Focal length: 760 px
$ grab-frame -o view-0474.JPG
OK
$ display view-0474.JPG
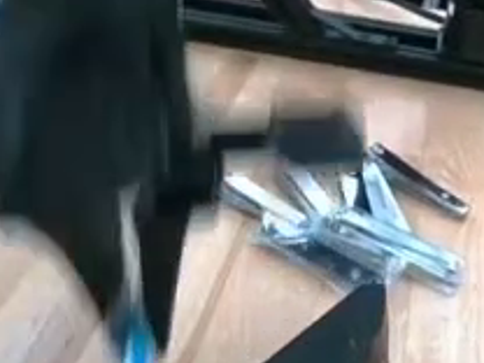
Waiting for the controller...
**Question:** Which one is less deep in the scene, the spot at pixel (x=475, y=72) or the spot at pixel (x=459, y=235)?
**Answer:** the spot at pixel (x=459, y=235)

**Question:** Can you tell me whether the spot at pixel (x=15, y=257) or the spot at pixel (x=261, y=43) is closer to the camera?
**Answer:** the spot at pixel (x=15, y=257)

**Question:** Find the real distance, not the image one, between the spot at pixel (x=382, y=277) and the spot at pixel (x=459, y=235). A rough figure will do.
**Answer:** 3 inches

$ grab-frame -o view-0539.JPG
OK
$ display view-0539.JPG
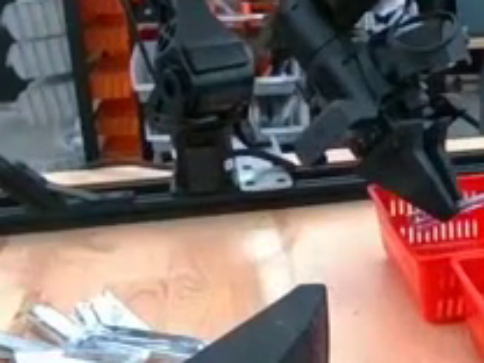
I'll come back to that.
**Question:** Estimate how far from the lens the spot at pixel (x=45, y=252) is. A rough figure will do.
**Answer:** 27 inches

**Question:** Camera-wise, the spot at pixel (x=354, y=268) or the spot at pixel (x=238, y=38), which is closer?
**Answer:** the spot at pixel (x=354, y=268)

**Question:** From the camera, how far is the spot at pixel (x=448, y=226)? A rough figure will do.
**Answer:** 24 inches

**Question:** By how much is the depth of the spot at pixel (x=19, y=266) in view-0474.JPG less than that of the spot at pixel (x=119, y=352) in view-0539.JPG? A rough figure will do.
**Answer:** 4 inches

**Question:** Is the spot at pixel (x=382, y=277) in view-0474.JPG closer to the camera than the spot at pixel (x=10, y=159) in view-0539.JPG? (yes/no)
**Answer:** yes

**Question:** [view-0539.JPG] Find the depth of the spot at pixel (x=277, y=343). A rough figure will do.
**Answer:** 3 inches

